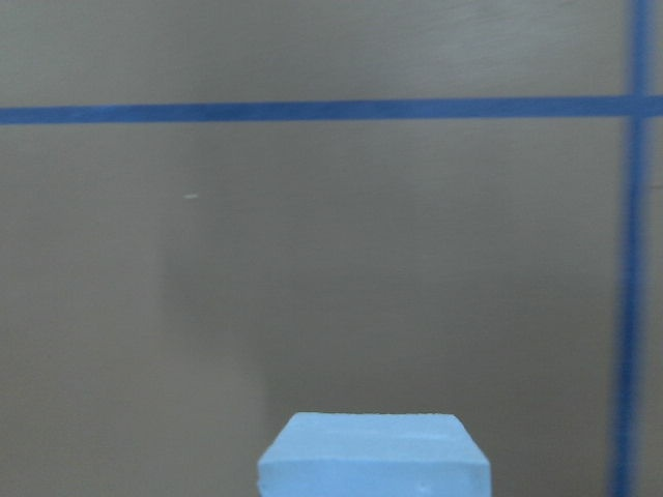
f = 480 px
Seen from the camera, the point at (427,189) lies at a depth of 23.4 cm.
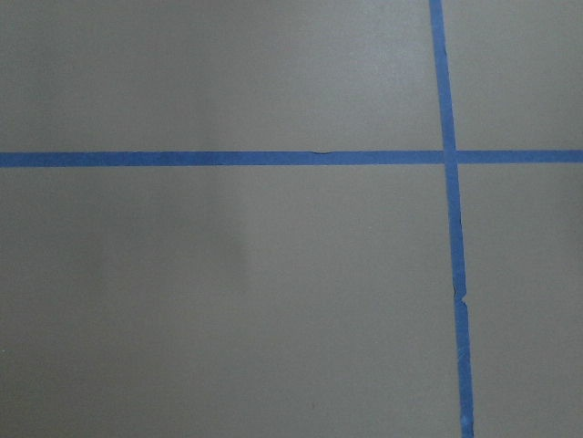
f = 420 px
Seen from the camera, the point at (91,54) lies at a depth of 29.3 cm.
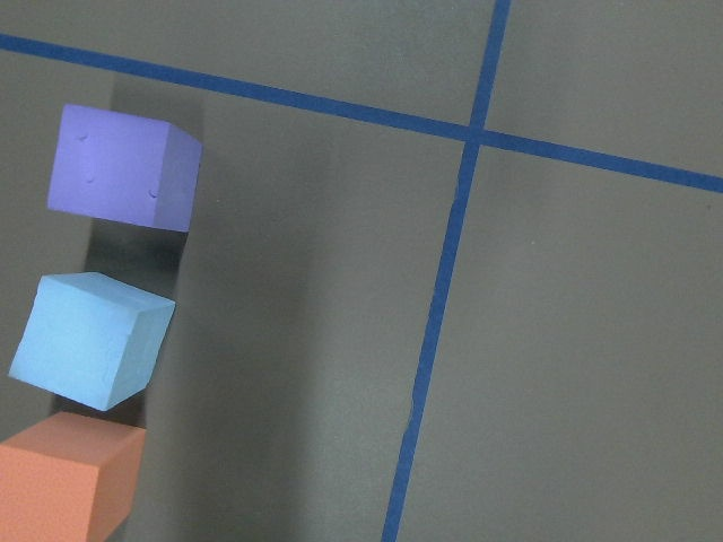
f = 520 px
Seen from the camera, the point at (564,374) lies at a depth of 35.4 cm.
